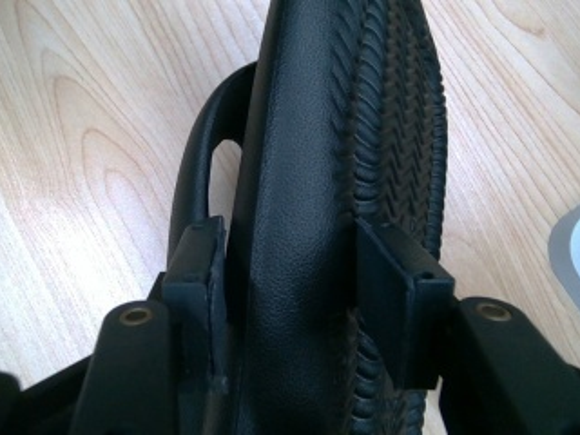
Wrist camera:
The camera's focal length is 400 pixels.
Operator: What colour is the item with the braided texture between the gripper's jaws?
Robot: The item is black.
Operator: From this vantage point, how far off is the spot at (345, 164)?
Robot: 3.9 inches
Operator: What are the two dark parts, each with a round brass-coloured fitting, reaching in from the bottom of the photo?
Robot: The gripper's fingers
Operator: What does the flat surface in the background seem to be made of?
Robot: Light wood or wood-look laminate
